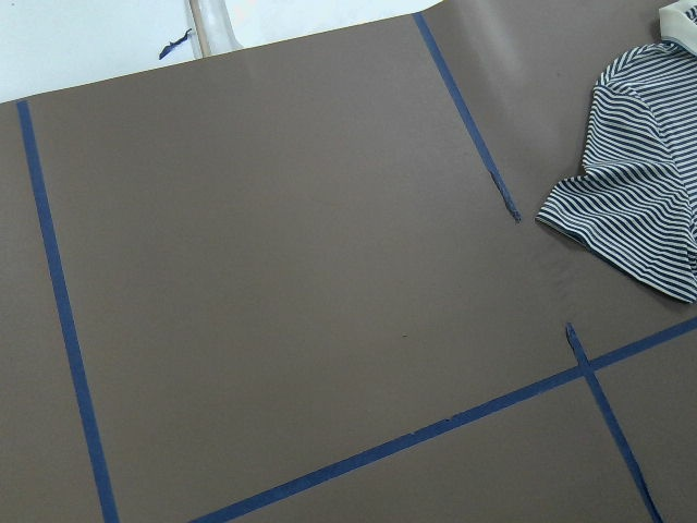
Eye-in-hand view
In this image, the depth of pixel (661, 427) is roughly 43.7 centimetres.
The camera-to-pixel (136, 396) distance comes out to 40.0 centimetres.
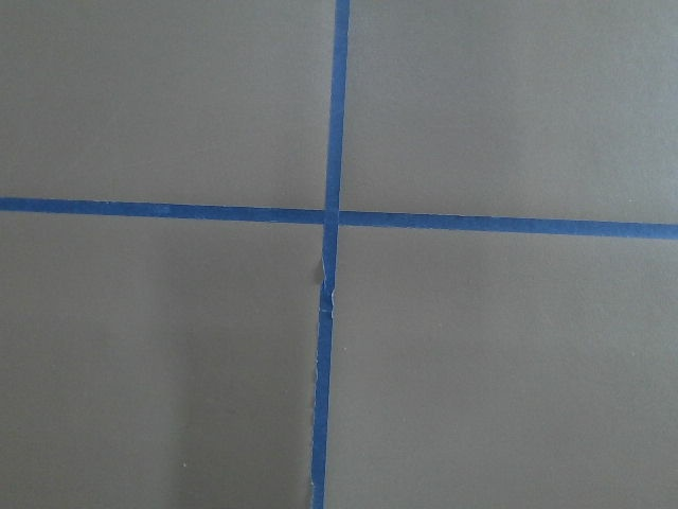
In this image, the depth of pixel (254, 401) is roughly 34.1 centimetres.
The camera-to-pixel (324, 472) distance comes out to 33.7 centimetres.
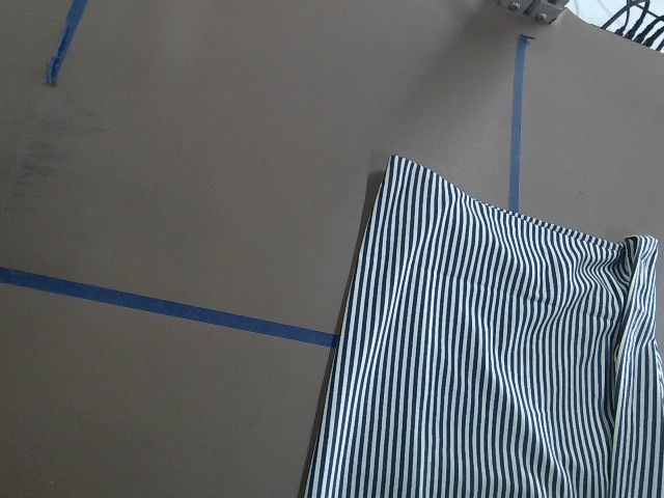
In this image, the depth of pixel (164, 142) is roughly 37.1 centimetres.
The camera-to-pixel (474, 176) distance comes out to 44.1 centimetres.
